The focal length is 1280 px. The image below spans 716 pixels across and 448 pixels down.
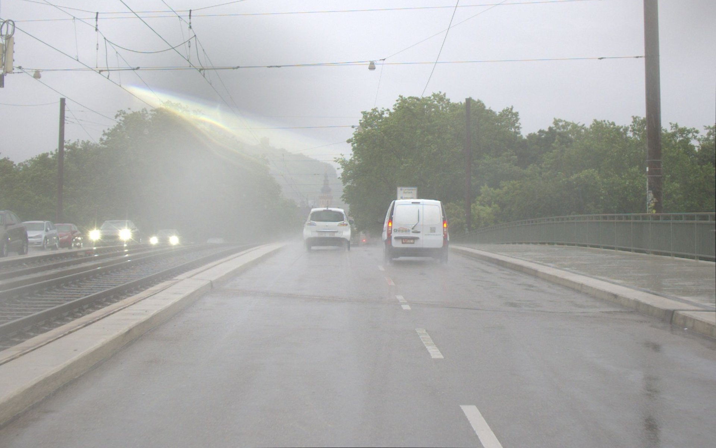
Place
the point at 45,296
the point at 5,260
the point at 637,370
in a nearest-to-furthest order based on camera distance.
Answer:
1. the point at 637,370
2. the point at 45,296
3. the point at 5,260

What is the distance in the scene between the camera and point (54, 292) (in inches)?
855

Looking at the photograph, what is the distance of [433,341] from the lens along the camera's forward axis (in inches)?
565

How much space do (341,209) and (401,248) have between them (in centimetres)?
1412

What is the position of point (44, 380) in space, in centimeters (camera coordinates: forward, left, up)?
(985, 240, -123)

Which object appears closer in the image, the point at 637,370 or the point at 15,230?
the point at 637,370

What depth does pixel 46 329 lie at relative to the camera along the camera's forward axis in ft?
48.9

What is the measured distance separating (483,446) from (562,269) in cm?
2023

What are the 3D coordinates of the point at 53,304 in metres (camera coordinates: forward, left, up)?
(19.37, 4.58, -1.28)

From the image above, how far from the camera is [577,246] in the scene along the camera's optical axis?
168 ft

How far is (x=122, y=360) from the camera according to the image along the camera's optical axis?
12576 mm

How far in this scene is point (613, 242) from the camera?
44.1m

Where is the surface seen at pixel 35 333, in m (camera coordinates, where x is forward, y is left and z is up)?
(14.54, 3.64, -1.29)

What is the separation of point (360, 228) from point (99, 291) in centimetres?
2610

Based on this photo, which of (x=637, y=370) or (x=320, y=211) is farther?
(x=320, y=211)

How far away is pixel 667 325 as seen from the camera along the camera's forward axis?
16567 mm

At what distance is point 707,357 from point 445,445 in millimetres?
5767

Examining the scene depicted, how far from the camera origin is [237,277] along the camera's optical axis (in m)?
25.0

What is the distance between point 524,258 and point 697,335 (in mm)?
19236

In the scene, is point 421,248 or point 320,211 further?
point 320,211

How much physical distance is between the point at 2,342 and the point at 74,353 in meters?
2.47

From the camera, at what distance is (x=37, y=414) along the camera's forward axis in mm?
9298

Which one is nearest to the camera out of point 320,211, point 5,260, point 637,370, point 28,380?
point 28,380
